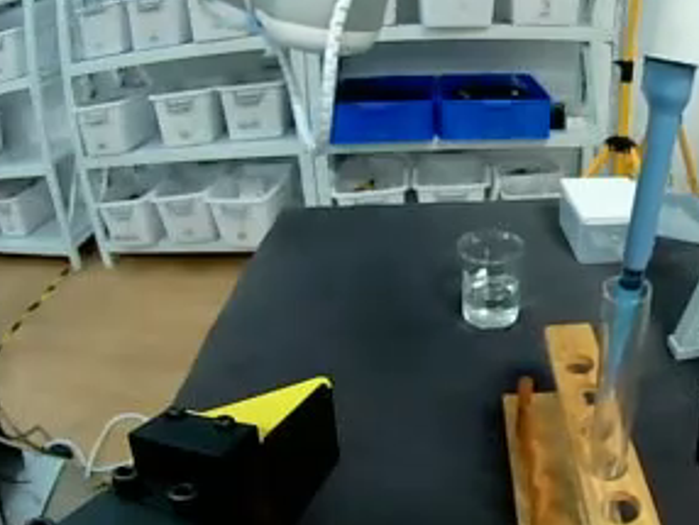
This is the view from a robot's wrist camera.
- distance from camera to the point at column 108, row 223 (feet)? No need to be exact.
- 7 ft
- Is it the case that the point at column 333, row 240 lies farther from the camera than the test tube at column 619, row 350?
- Yes
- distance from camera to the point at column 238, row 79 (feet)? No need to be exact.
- 8 ft
